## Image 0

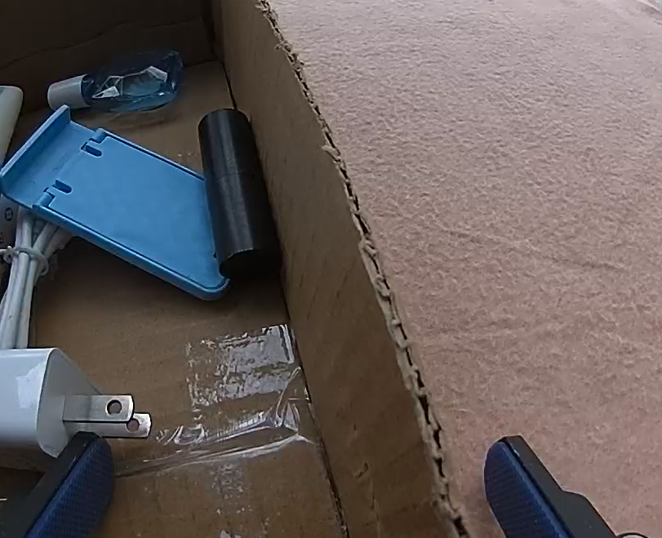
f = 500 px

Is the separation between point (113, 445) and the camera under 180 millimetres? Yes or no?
yes
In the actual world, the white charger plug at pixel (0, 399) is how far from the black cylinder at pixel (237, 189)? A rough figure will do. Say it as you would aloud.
eighty millimetres
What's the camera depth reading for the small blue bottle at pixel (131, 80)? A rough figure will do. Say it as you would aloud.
one hundred seventy-three millimetres
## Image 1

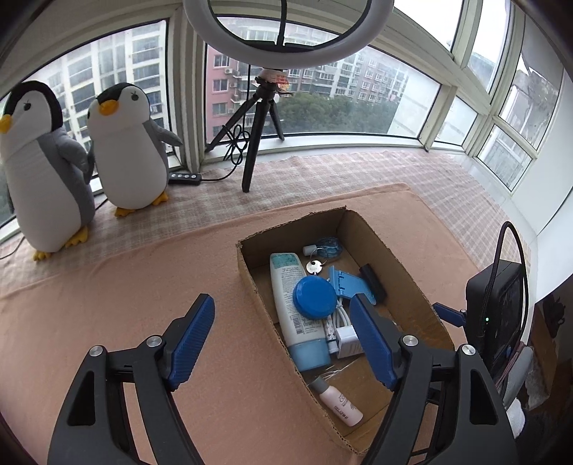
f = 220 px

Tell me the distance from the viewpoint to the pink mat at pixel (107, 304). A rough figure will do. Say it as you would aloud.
two hundred twelve millimetres
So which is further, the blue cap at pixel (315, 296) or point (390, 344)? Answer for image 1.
the blue cap at pixel (315, 296)
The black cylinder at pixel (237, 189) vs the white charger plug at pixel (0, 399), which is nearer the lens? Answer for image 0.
the white charger plug
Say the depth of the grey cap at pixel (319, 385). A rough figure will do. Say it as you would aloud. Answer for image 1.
one hundred eighty-two millimetres
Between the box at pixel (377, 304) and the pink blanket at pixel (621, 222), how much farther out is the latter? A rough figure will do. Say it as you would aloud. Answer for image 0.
eighty-eight millimetres
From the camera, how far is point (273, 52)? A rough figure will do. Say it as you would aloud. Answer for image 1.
two hundred twenty-two millimetres
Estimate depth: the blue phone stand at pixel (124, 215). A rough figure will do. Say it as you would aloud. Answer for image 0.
one hundred thirty-three millimetres
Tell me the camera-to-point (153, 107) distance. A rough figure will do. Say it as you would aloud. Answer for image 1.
three hundred three millimetres
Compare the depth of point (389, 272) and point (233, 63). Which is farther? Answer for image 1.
point (233, 63)
